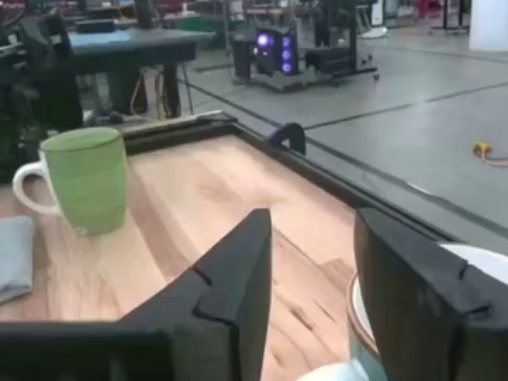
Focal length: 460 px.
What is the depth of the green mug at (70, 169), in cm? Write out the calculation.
Physical span ≈ 10.4 cm
Opposite edges: (70, 131), (70, 224)
Span in the image = 224 - 131 = 93 px
Depth = focal length · physical span / span in the image = 460 · 10.4 / 93 = 51.4 cm
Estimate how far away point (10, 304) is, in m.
0.398
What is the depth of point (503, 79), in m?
4.660
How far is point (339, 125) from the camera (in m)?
3.748
